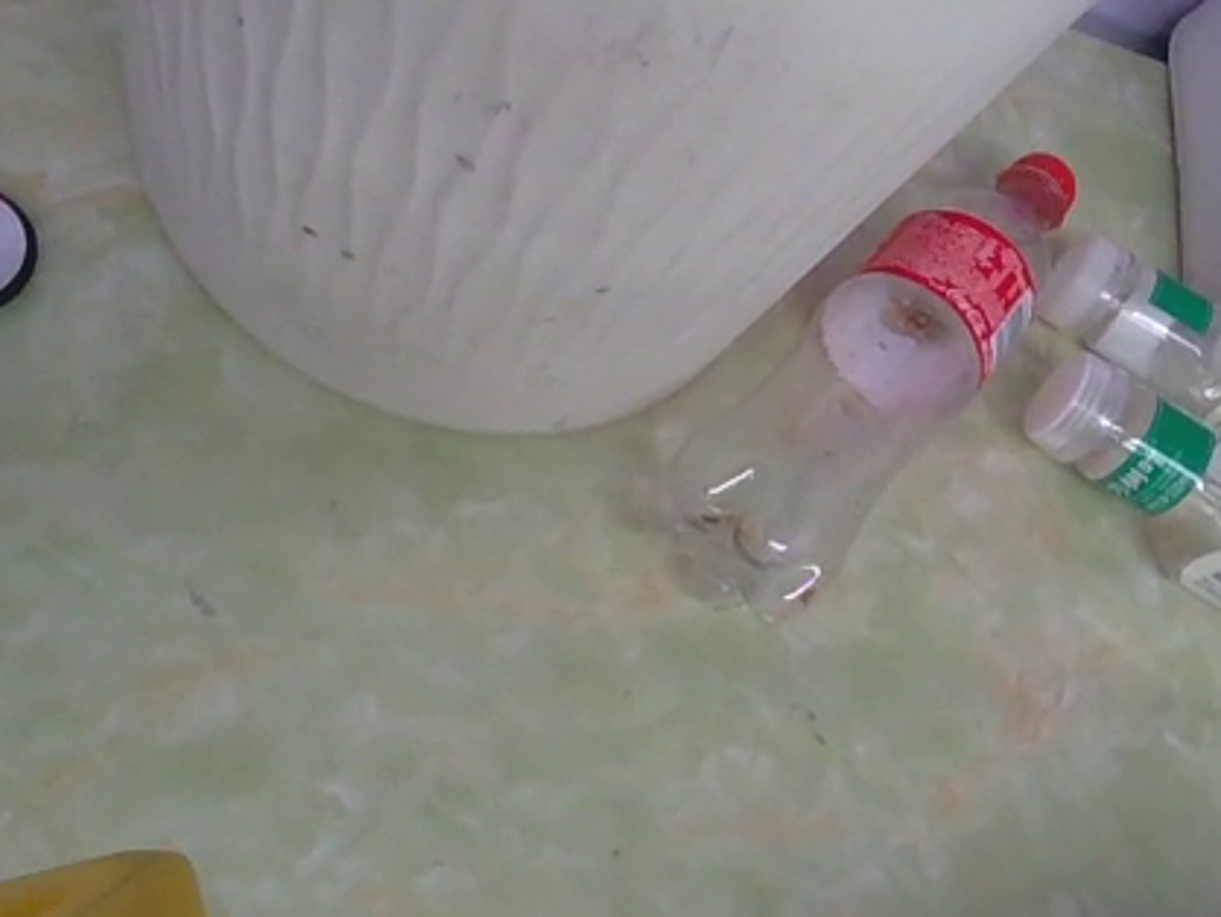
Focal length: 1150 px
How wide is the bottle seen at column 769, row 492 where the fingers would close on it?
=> 57 millimeters
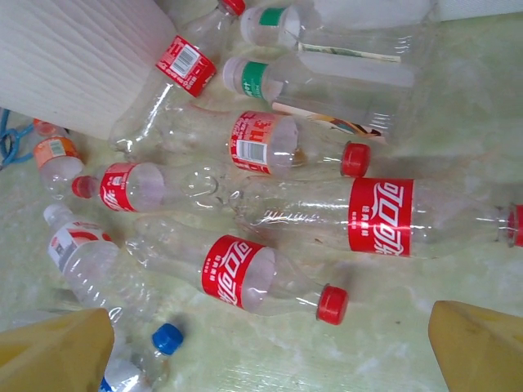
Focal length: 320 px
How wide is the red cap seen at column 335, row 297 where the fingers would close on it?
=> 21 millimeters
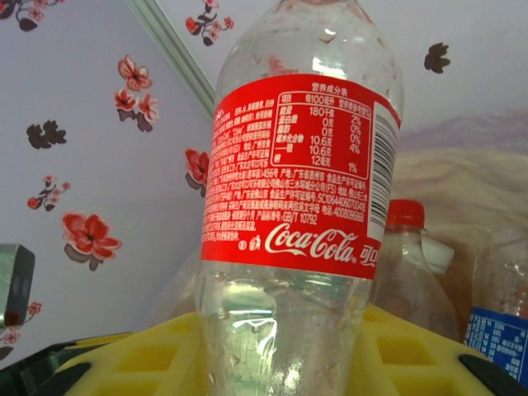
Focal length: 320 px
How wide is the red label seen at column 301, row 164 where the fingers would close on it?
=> 49 millimeters
